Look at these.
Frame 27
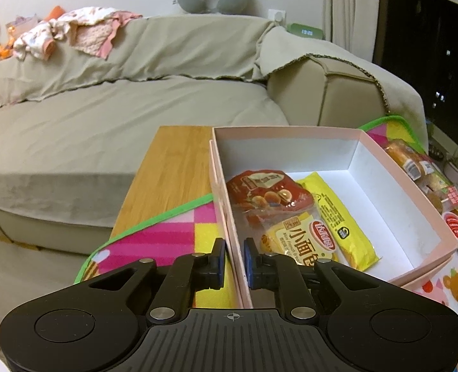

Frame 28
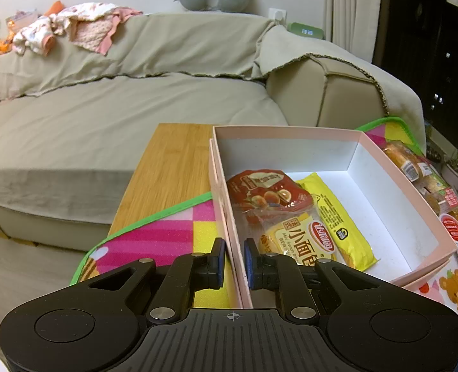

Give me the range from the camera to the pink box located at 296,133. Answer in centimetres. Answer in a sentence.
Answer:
The distance from the camera to the pink box located at 296,133 is 26.3 cm.
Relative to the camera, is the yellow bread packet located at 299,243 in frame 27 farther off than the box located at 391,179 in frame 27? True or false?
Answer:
False
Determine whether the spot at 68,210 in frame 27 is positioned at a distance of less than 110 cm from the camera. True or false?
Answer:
True
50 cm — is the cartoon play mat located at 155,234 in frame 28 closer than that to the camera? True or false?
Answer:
True
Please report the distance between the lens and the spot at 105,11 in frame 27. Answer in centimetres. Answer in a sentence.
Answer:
In camera coordinates, the spot at 105,11 in frame 27 has a depth of 70.5 cm.
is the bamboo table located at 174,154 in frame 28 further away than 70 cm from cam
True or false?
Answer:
False
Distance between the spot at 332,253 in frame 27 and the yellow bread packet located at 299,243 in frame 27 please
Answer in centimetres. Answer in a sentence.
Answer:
The estimated distance from the yellow bread packet located at 299,243 in frame 27 to the spot at 332,253 in frame 27 is 2.9 cm.
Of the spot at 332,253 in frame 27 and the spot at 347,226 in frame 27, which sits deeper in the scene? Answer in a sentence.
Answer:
Looking at the spot at 332,253 in frame 27 and the spot at 347,226 in frame 27, the one further back is the spot at 347,226 in frame 27.
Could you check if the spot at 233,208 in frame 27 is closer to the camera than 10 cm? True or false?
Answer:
False
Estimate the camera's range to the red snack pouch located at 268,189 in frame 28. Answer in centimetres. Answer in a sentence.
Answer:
The camera sees the red snack pouch located at 268,189 in frame 28 at a depth of 24.2 cm.
